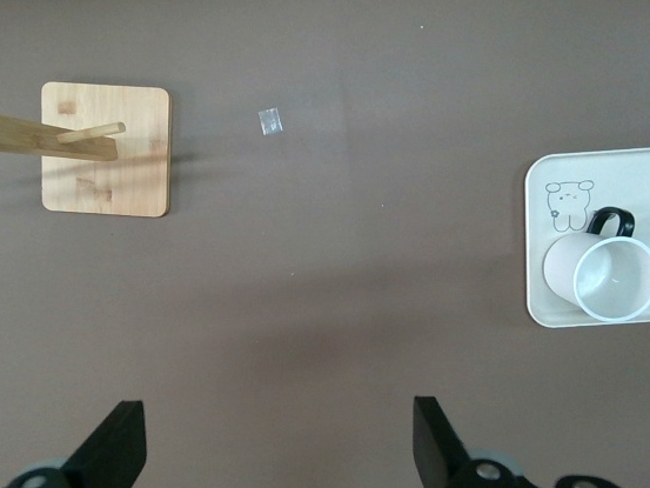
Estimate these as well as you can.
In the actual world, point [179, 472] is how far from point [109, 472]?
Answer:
Approximately 0.579 m
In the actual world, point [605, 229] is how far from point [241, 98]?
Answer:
Approximately 0.486 m
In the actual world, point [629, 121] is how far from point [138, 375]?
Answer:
Approximately 0.707 m
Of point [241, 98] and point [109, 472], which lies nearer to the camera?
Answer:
Point [109, 472]
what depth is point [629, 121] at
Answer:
Approximately 0.564 m
